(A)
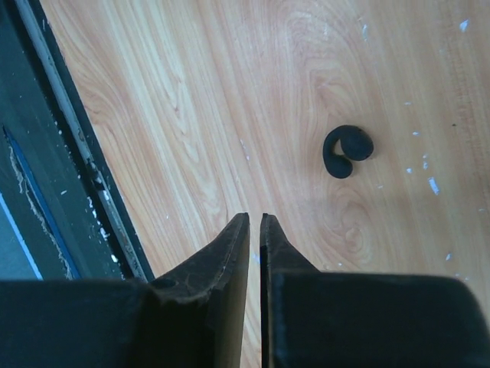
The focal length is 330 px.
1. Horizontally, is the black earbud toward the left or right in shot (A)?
Right.
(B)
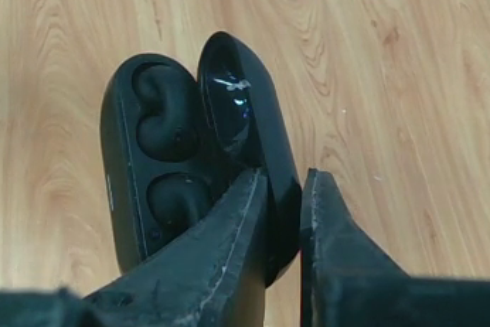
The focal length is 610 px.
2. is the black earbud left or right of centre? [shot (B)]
Left.
